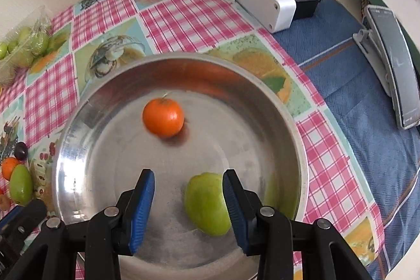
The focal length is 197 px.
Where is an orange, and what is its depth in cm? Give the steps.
Position in the image: (163, 117)
Opposite edges: (142, 117), (184, 117)
Apparent size = 184 - 142 = 42 px
Actual size ≈ 3.8 cm
Depth = focal length * actual size / apparent size = 197 * 3.8 / 42 = 17.8 cm
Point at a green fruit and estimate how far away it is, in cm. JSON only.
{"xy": [207, 204], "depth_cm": 13.5}
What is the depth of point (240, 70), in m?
0.161
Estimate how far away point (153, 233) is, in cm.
15.8
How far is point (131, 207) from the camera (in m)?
0.080
